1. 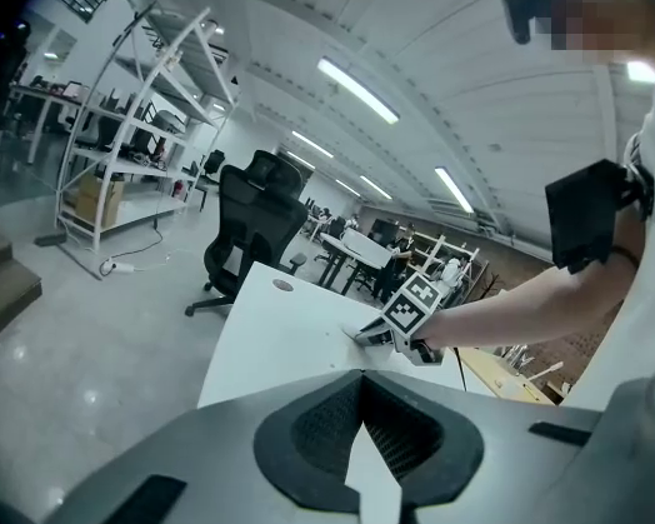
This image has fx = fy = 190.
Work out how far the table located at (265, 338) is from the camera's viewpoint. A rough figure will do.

28cm.

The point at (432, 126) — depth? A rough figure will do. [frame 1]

195cm.

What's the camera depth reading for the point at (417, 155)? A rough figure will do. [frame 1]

315cm.

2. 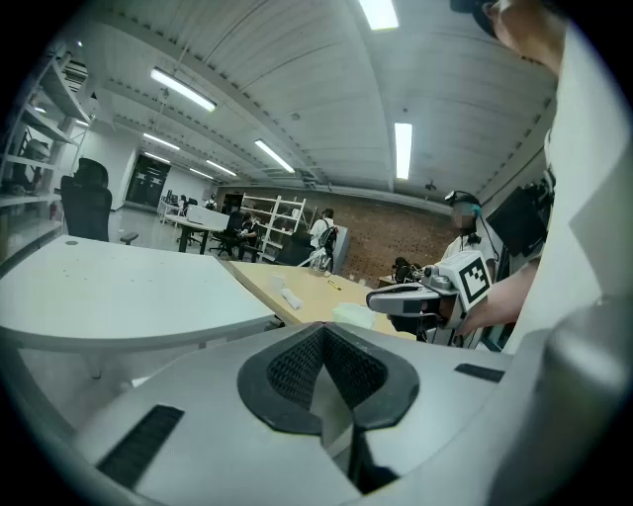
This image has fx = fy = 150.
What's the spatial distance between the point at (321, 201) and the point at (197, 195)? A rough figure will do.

480cm.

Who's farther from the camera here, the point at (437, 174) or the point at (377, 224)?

The point at (377, 224).

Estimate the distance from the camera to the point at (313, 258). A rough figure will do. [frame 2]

122cm.

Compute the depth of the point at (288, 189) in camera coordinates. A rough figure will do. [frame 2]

476cm.

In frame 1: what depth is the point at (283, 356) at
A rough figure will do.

26cm.

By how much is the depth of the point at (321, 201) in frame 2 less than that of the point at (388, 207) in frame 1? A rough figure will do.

139cm.

